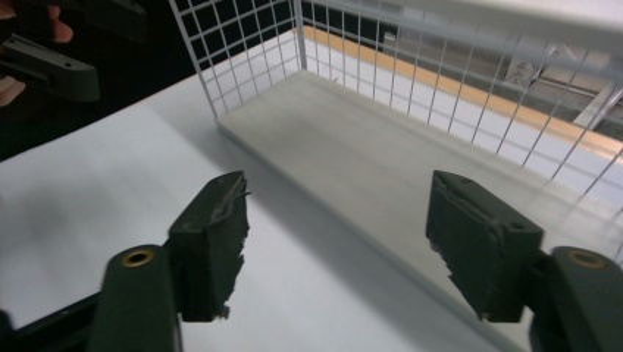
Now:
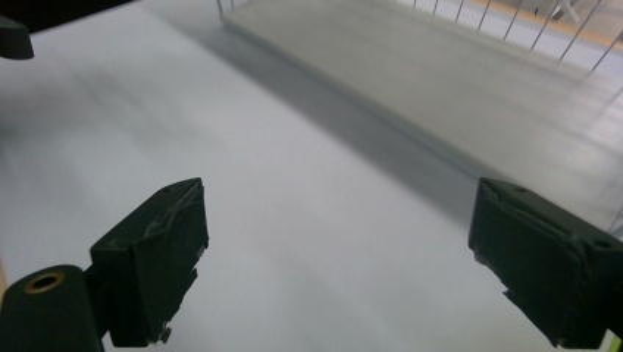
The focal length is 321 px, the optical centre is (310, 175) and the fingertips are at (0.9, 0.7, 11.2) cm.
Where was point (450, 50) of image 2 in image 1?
[401, 147]
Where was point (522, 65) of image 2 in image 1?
[461, 159]
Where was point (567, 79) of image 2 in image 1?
[501, 177]
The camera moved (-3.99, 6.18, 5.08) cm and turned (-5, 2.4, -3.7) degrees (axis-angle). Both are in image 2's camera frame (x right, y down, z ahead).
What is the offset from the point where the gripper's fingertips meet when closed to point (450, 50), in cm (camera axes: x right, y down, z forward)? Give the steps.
Match in image 1: (401, 147)
Lens distortion: small
Corrected for the turn = (401, 147) rotated by (5, -2.4, 3.7) degrees = (390, 125)
Shift in y = 125 - 50 = 75 px
Pixels from centre = 125 - 175 = -50 px
Depth = (focal length * move down - pixels from centre * move ahead) / shift = (321 * 6.18 - (-50) * 5.08) / 75 = (1983.78 - (-254)) / 75 = 2237.78 / 75 = 29.8 cm
Right of the camera = (x - centre x) * depth / focal length = (450 - 310) * 29.8 / 321 = 13.0 cm
Down from the camera = (y - centre y) * depth / focal length = (50 - 175) * 29.8 / 321 = -11.6 cm
From the fingertips = (right, down, depth) - fingertips = (13.0, -11.6, 29.8) - (0.9, 0.7, 11.2) = (12.1, -12.3, 18.6) cm
Would closing now pinch that exact spot? no
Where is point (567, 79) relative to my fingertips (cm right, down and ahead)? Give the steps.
Match in image 1: (501, 177)
Lens distortion: small
Corrected for the turn = (501, 177) rotated by (5, -2.4, 3.7) degrees = (484, 161)
Shift in x = 484 - 567 = -83 px
Pixels from centre = 484 - 310 = 174 px
Depth = (focal length * move right - pixels from centre * move ahead) / shift = (321 * (-3.99) - 174 * 5.08) / (-83) = (-1280.79 - 883.92) / (-83) = -2164.71 / (-83) = 26.1 cm
Right of the camera ~ 21.2 cm
Down from the camera ~ -7.9 cm
From the fingertips = (right, down, depth) - fingertips = (21.2, -7.9, 26.1) - (0.9, 0.7, 11.2) = (20.3, -8.6, 14.9) cm
Would closing now pinch that exact spot? no
